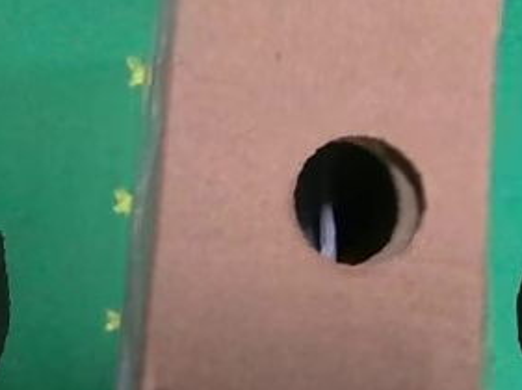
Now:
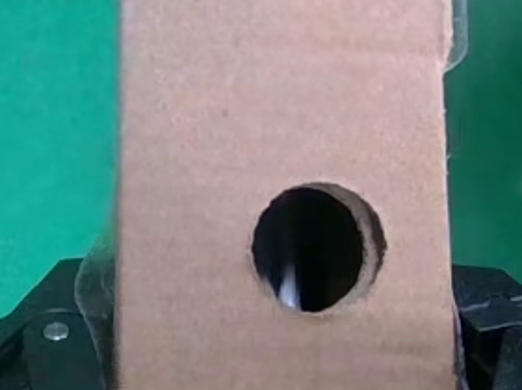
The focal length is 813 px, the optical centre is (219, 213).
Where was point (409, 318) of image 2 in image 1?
moved
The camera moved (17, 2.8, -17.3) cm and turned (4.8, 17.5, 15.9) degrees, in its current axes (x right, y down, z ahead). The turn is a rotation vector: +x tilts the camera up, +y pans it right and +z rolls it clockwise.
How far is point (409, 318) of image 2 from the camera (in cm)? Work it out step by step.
In image 1: it moved, so can't triangulate
Estimated depth: about 11.7 cm
